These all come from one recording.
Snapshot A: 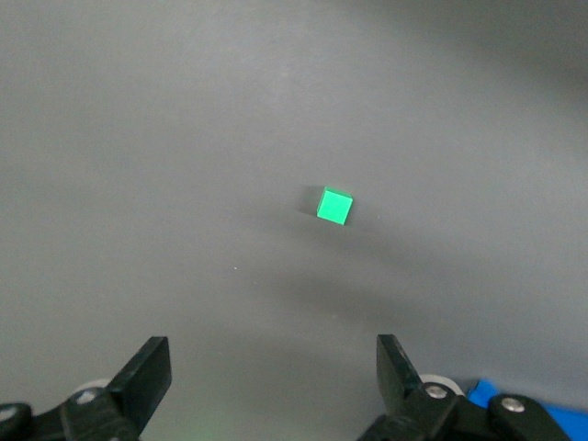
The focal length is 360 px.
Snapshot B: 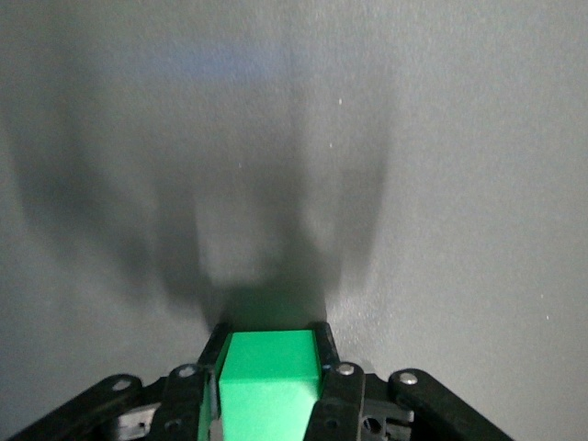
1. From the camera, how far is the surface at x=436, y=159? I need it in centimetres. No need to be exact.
14
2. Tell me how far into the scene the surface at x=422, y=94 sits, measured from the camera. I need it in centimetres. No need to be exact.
13
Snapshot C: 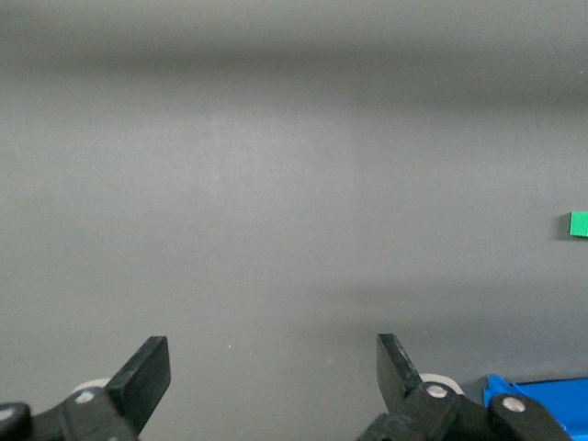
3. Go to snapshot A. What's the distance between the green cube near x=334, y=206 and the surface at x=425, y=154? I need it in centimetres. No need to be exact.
14
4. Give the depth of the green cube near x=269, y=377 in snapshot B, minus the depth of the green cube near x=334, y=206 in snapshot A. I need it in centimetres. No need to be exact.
-34
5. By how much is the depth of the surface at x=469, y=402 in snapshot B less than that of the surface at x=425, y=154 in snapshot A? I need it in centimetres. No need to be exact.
28
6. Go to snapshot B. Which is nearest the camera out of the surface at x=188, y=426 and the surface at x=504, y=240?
surface at x=188, y=426
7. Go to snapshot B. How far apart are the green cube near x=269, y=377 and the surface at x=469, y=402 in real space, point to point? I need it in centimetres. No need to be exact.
12
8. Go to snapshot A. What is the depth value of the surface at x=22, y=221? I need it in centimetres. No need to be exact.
50
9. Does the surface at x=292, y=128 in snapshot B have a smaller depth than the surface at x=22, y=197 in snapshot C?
Yes
